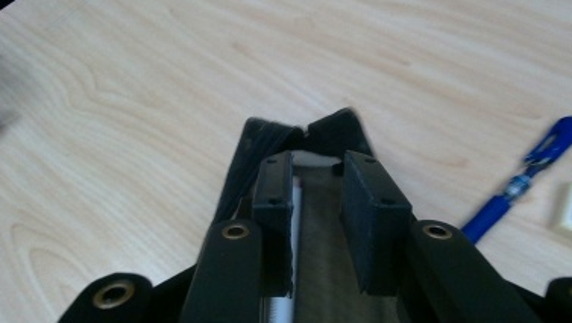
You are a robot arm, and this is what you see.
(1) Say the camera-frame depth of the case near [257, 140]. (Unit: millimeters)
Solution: 171
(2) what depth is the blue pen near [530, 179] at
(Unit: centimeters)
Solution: 20.3
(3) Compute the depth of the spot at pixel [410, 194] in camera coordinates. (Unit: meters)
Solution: 0.215
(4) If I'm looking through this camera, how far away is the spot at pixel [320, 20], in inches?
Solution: 11.9
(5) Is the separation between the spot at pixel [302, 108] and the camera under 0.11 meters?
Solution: no
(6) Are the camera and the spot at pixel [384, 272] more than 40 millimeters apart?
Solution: yes
